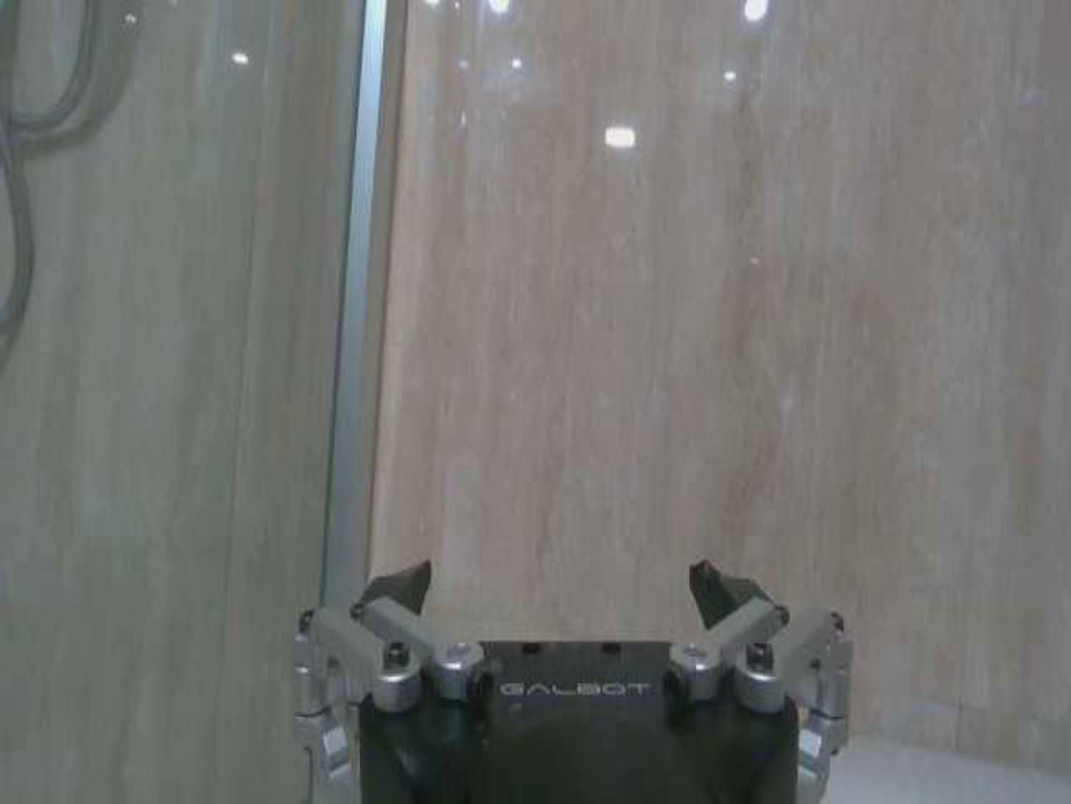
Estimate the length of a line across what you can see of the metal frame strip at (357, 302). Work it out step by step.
Actual span ≈ 3.9 cm
Edge pixels: (341, 301), (383, 304)
Apparent span = sqrt((383 - 341)^2 + (304 - 301)^2) = 42 px
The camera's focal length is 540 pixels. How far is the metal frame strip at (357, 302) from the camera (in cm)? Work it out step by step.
Distance from the camera = focal length * actual span / apparent span = 540 * 3.9 / 42 = 50.1 cm
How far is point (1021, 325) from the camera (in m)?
0.465
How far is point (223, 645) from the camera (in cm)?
47.0
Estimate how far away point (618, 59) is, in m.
0.524
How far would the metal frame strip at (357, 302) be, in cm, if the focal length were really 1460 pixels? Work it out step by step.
Distance from the camera = focal length * actual span / apparent span = 1460 * 3.9 / 42 = 135.6 cm
